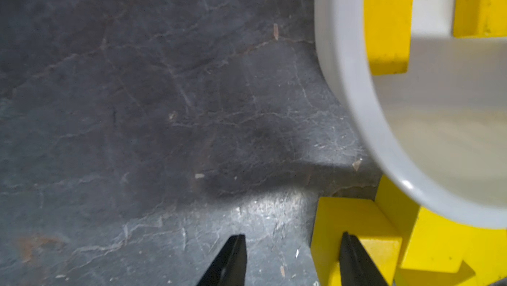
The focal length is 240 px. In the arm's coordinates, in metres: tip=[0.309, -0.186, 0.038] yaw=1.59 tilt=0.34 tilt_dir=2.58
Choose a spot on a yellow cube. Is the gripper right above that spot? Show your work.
Yellow cube: at (349, 225)
Spot straight below the gripper: (280, 211)
Gap right in the picture ~ 0.027 m
Gap up in the picture ~ 0.002 m
Picture right, in the arm's axes = (cos(yaw), sin(yaw)) = (cos(1.59), sin(1.59)) = (-0.019, 1.000)
Picture up, in the arm's axes = (-sin(yaw), cos(yaw)) = (-1.000, -0.019)
Move = gap right * picture right + gap up * picture up = 0.027 * (-0.019, 1.000) + 0.002 * (-1.000, -0.019) = (-0.003, 0.027) m
Target = tip + move = (0.309, -0.186) + (-0.003, 0.027) = (0.306, -0.159) m
Length of the move = sqrt((-0.003)**2 + 0.027**2) = 0.027 m
Lined up (within 0.02 m)? 0.027 >= 0.02, so no
